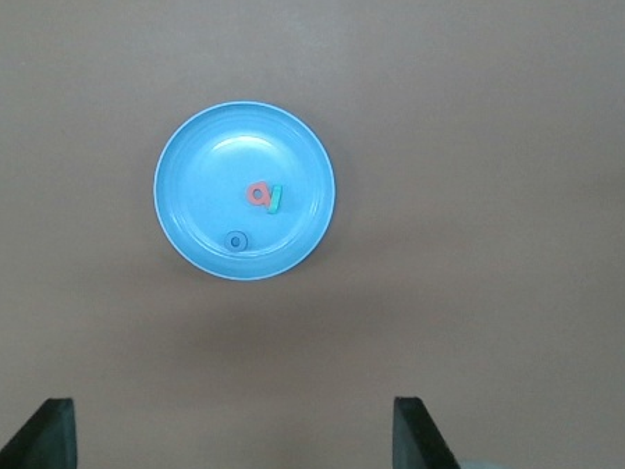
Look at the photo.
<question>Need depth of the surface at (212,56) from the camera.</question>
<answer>Roughly 57.4 cm</answer>
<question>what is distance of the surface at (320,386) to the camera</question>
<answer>Roughly 66.4 cm</answer>
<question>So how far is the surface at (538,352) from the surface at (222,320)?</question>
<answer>Roughly 38.1 cm</answer>
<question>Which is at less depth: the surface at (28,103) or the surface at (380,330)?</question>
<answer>The surface at (28,103)</answer>
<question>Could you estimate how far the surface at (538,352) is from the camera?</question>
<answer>Roughly 67.6 cm</answer>
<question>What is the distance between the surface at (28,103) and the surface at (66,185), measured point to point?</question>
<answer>Roughly 9.9 cm</answer>
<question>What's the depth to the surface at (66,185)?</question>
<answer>Roughly 59.0 cm</answer>
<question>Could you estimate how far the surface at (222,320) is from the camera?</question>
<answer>Roughly 63.7 cm</answer>
